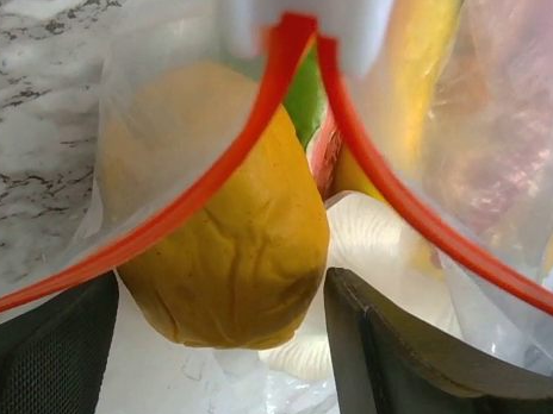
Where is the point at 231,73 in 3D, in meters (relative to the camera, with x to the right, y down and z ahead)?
(-0.012, -0.035, 0.133)

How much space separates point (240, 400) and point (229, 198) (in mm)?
155

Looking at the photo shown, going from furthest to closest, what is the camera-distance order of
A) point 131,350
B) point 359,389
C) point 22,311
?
point 131,350 → point 22,311 → point 359,389

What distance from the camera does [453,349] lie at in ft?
0.290

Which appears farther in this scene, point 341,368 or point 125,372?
point 125,372

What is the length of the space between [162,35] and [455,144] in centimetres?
19.4

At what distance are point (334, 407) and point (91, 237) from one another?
20.7 centimetres

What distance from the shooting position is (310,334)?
0.679 feet

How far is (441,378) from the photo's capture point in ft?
0.236

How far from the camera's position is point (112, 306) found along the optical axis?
0.139 metres

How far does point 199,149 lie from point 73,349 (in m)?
0.056

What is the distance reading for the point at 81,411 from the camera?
11.2cm

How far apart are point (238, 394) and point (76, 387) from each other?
14.9 cm

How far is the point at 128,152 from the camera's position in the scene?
0.138m

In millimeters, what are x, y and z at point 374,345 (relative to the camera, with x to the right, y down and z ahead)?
(18, 26, 96)

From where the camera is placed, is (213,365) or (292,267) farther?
(213,365)

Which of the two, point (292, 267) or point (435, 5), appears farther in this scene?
point (435, 5)

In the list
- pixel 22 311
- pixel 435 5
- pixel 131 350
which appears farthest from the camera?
pixel 435 5

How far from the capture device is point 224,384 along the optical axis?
236 mm

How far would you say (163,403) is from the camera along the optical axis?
0.215 metres

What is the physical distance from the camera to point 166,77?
13.8 centimetres

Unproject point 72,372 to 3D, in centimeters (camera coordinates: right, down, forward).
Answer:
(-4.3, 3.5, 10.5)
